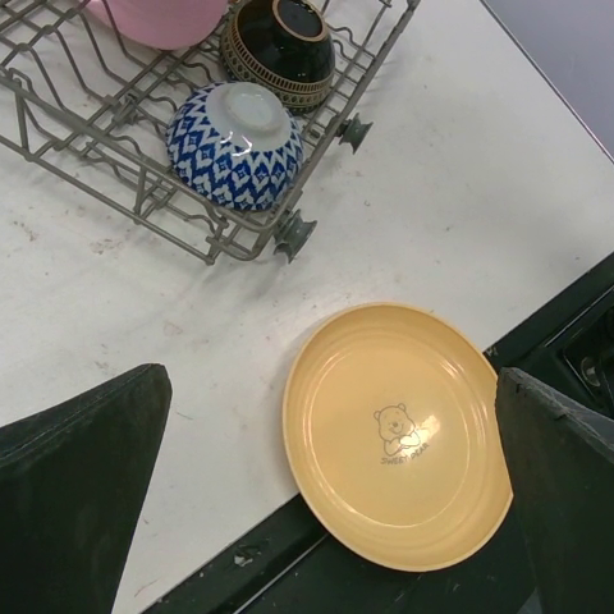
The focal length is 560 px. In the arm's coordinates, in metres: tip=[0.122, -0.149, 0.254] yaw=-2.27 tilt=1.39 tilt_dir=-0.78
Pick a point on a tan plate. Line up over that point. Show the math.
Tan plate: at (388, 415)
Where the gripper would land: (178, 506)
Error right in the image ~ 0.148 m
Error up in the image ~ 0.079 m
Image right, in the arm's axes = (cos(yaw), sin(yaw)) = (cos(-2.27), sin(-2.27)) = (-0.644, -0.765)
Image up, in the arm's axes = (-sin(yaw), cos(yaw)) = (0.765, -0.644)
Move = error right * image right + error up * image up = 0.148 * (-0.644, -0.765) + 0.079 * (0.765, -0.644) = (-0.035, -0.164) m
New position = tip + move = (0.122, -0.149) + (-0.035, -0.164) = (0.087, -0.313) m
Distance to move = sqrt((-0.035)**2 + (-0.164)**2) = 0.168 m
Already lined up (within 0.02 m)? 0.168 >= 0.02, so no
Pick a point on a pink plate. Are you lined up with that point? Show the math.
Pink plate: at (166, 24)
Where the gripper would land: (178, 506)
Error right in the image ~ -0.075 m
Error up in the image ~ 0.350 m
Image right, in the arm's axes = (cos(yaw), sin(yaw)) = (cos(-2.27), sin(-2.27)) = (-0.644, -0.765)
Image up, in the arm's axes = (-sin(yaw), cos(yaw)) = (0.765, -0.644)
Move = error right * image right + error up * image up = -0.075 * (-0.644, -0.765) + 0.350 * (0.765, -0.644) = (0.316, -0.168) m
New position = tip + move = (0.122, -0.149) + (0.316, -0.168) = (0.438, -0.317) m
Distance to move = sqrt(0.316**2 + (-0.168)**2) = 0.358 m
Lined up (within 0.02 m)? 0.358 >= 0.02, so no
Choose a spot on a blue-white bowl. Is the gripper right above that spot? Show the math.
Blue-white bowl: at (234, 143)
Where the gripper would land: (178, 506)
Error right in the image ~ -0.007 m (measured parallel to the ground, though from here the point appears right of the landing spot)
Error up in the image ~ 0.254 m
Image right, in the arm's axes = (cos(yaw), sin(yaw)) = (cos(-2.27), sin(-2.27)) = (-0.644, -0.765)
Image up, in the arm's axes = (-sin(yaw), cos(yaw)) = (0.765, -0.644)
Move = error right * image right + error up * image up = -0.007 * (-0.644, -0.765) + 0.254 * (0.765, -0.644) = (0.199, -0.158) m
New position = tip + move = (0.122, -0.149) + (0.199, -0.158) = (0.321, -0.307) m
Distance to move = sqrt(0.199**2 + (-0.158)**2) = 0.254 m
Lined up (within 0.02 m)? 0.254 >= 0.02, so no
